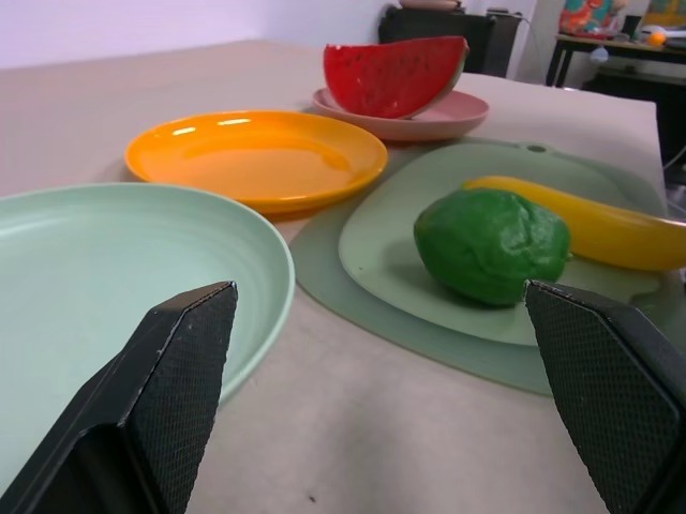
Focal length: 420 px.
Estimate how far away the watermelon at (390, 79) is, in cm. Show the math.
Real size ≈ 13.7 cm
Endpoints: (327, 84), (458, 74)
Size in the image = sqrt((458 - 327)^2 + (84 - 74)^2) = 131 px
Depth = focal length * real size / size in the image = 420 * 13.7 / 131 = 43.9 cm
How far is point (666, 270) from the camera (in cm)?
22.5
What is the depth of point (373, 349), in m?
0.179
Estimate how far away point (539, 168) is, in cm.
36.2
